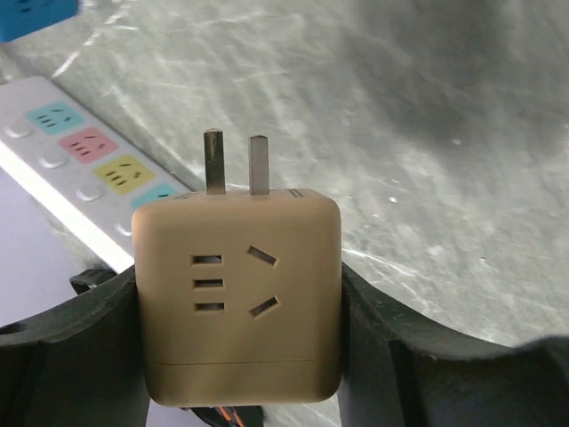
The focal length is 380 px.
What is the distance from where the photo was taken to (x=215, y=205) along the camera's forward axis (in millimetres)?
99

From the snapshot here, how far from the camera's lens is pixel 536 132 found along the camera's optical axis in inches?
5.79

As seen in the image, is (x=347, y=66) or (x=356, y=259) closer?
(x=347, y=66)

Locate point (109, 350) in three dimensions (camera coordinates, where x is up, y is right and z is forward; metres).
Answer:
(-0.032, -0.041, 0.088)

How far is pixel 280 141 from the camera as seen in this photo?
221mm

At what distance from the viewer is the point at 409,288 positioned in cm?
22.6

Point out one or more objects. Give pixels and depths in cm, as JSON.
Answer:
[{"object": "tan cube plug", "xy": [236, 275], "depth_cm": 9.9}]

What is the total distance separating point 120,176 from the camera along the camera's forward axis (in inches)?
11.21

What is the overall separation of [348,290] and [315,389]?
2.8cm

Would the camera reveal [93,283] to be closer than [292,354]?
No

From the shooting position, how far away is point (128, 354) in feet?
0.327

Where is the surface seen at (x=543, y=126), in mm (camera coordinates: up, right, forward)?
(32, 95, 145)

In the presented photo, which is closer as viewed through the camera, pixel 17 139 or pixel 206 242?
pixel 206 242

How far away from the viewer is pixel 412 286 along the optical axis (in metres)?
0.224

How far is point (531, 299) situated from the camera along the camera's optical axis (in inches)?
7.30

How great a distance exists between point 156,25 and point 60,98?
15.2 centimetres

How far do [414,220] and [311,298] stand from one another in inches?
4.56
